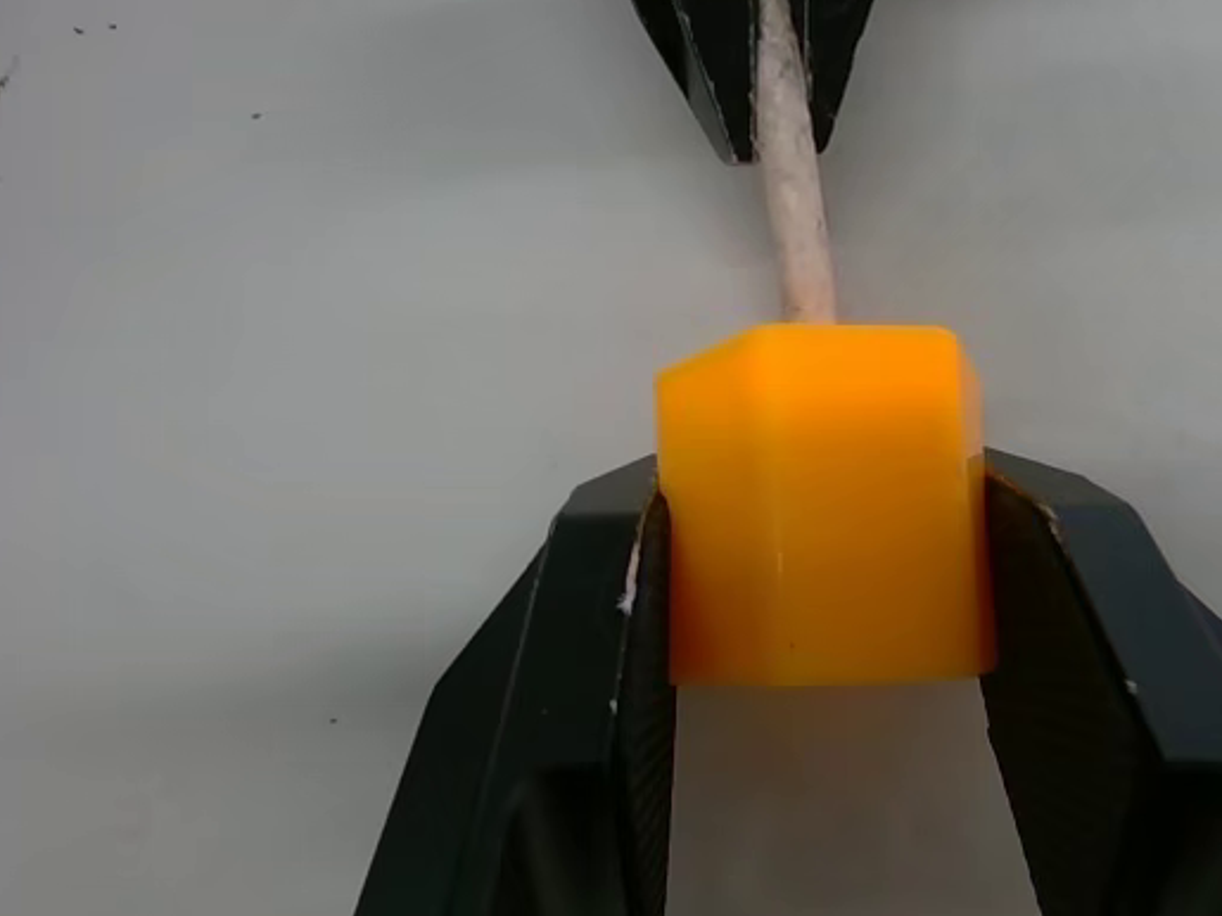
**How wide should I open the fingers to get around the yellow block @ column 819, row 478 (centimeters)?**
2.7 centimeters.

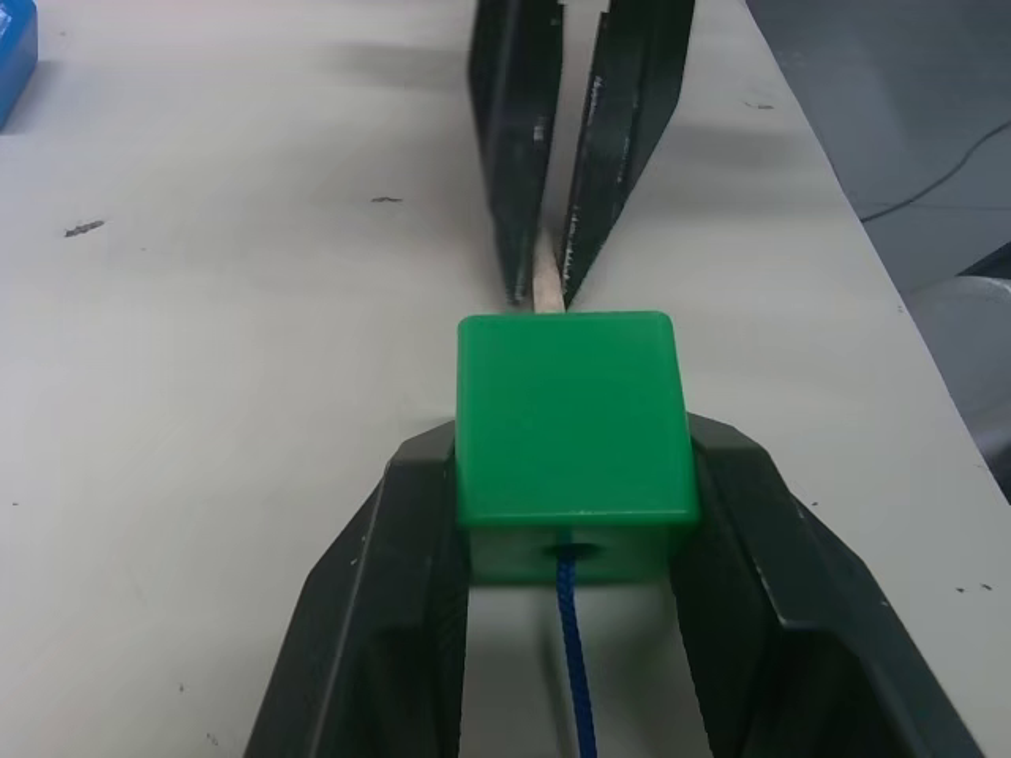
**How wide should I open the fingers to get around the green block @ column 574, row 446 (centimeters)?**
2.8 centimeters.

